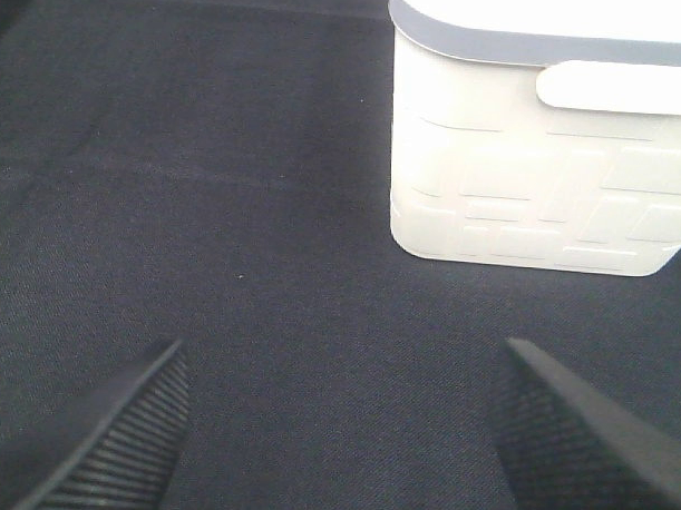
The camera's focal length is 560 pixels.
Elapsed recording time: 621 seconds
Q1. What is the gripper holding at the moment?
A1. The gripper isn't holding anything.

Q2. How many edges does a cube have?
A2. A cube has 12 edges.

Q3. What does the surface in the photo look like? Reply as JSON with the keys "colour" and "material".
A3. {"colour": "dark navy or black", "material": "fabric"}

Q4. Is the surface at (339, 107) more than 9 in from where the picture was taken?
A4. yep

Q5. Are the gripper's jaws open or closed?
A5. Open, spread apart

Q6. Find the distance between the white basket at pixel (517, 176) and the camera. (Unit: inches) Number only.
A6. 13

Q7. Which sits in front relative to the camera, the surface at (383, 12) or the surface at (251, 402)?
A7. surface at (251, 402)

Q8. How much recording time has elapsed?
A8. 621 seconds

